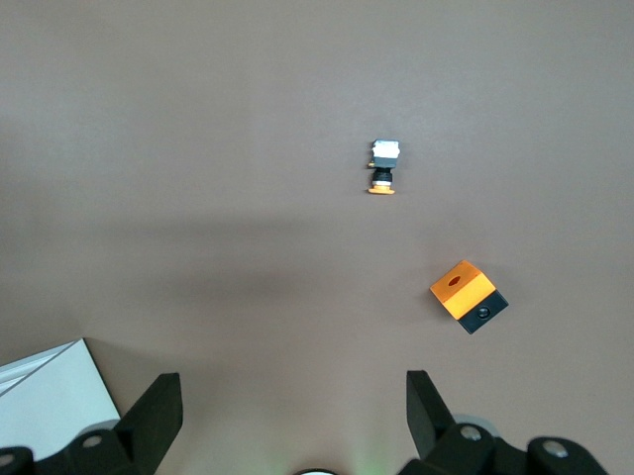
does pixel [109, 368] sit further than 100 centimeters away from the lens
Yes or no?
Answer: No.
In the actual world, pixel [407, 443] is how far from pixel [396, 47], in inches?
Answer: 25.8
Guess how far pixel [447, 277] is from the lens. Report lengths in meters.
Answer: 0.601
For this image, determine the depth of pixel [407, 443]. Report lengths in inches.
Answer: 26.7
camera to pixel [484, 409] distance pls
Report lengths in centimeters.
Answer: 66.0
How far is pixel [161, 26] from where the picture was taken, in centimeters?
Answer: 54.7
